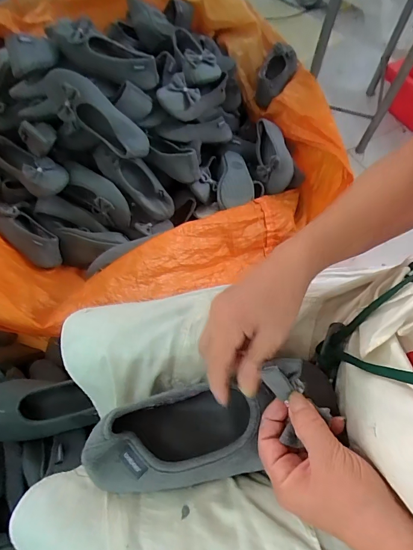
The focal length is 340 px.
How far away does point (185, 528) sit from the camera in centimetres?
29.8

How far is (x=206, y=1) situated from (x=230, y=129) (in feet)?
1.998

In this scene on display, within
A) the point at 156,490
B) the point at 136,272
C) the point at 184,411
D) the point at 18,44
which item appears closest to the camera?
the point at 156,490

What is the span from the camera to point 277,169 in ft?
2.907

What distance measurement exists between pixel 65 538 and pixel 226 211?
64.6 cm

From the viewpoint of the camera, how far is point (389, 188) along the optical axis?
32.5 centimetres

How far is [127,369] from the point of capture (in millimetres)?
365

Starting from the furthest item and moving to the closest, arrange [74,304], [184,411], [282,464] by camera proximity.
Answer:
[74,304] > [184,411] > [282,464]

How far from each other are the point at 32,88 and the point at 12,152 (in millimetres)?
164

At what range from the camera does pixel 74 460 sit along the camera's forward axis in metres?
0.534

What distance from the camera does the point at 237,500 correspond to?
31.3 centimetres

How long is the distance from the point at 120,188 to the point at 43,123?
0.253 meters

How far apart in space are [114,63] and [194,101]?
20.7cm

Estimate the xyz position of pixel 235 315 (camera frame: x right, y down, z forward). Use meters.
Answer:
(0.027, 0.037, 0.308)

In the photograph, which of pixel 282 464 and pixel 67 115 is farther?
pixel 67 115

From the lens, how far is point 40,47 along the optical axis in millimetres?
765

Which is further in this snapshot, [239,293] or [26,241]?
[26,241]

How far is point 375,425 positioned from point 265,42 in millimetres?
1228

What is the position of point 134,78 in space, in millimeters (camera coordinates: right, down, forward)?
(-173, -473, 816)

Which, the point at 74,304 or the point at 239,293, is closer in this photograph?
the point at 239,293

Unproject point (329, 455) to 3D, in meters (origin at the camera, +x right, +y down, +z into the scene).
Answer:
(0.090, 0.133, 0.249)

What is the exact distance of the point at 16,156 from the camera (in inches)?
34.14

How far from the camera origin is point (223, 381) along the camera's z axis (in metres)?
0.299
